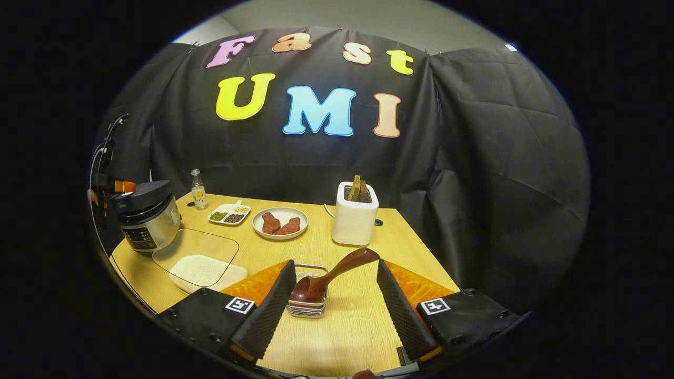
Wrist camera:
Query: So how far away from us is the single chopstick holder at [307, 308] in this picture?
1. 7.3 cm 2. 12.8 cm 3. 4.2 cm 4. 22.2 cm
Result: 4
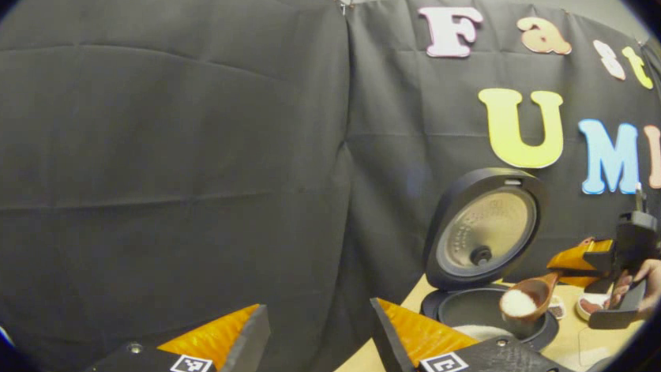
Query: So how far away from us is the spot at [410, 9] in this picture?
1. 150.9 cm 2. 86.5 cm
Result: 2
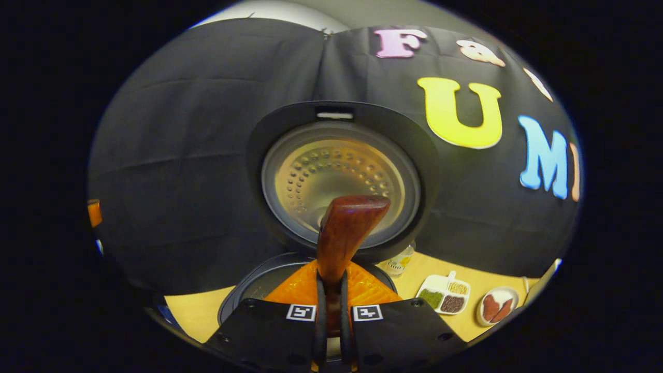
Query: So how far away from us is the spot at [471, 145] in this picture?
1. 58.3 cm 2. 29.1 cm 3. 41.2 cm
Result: 3
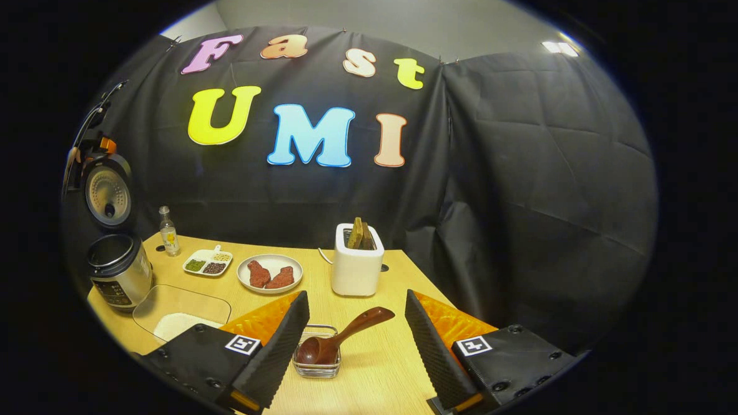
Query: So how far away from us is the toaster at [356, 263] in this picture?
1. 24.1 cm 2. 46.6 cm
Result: 2
